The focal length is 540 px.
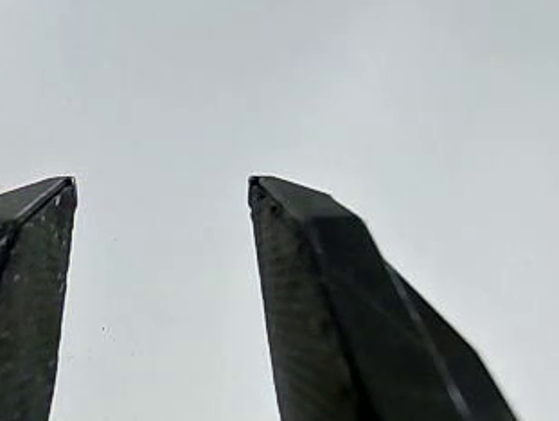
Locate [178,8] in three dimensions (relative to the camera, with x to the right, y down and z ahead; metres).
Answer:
(-0.046, -0.095, 0.245)

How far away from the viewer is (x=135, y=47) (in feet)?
0.729

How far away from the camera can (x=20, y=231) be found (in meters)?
0.067

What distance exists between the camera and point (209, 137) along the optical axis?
8.43 inches

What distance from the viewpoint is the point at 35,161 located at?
17.7 centimetres

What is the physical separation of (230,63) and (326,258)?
0.186 meters

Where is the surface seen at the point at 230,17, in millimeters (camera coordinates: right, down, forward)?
(-23, -93, 256)

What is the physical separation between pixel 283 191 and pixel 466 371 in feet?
0.115

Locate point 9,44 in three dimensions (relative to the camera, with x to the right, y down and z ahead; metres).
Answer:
(-0.106, -0.066, 0.197)

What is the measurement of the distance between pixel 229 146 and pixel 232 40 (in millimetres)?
62

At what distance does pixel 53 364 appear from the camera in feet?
0.263

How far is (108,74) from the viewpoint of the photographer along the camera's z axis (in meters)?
0.209

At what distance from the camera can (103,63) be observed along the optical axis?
0.211 meters

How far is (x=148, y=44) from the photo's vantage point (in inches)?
8.91

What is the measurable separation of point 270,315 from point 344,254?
0.063 feet

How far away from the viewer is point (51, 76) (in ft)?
0.647
